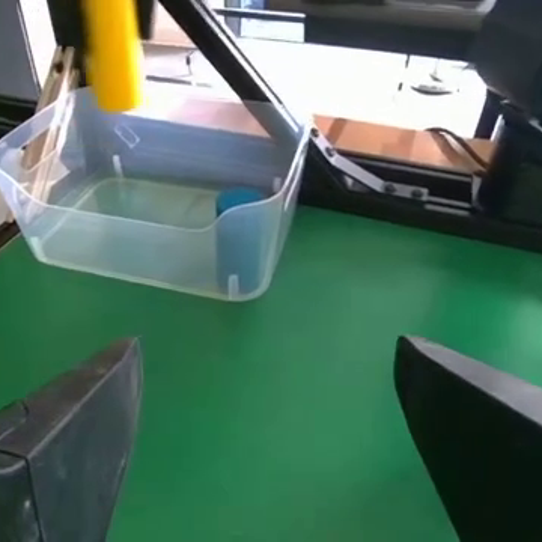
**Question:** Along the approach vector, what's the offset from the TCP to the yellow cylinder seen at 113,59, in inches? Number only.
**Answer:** 7.2

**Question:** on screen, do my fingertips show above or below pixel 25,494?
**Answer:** above

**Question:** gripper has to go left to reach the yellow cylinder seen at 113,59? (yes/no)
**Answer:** yes

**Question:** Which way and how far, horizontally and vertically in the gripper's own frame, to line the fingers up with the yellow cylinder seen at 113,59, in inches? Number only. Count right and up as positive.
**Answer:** [-2.8, 2.8]

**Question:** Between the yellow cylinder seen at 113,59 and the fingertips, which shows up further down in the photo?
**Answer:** the fingertips

